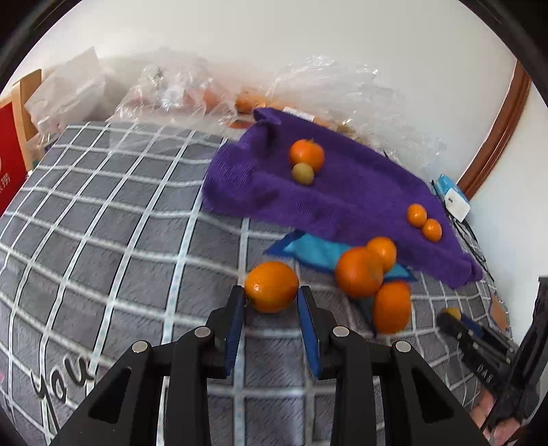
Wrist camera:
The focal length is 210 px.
width of the orange?
=> Approx. 1.2 inches
The orange and the purple towel: which is further from the camera?
=> The purple towel
How far off is the purple towel @ x=343, y=192 from the orange @ x=271, y=286?
=> Approx. 7.0 inches
Quick one: depth of the checked grey bedsheet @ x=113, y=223?
=> Approx. 5.1 inches
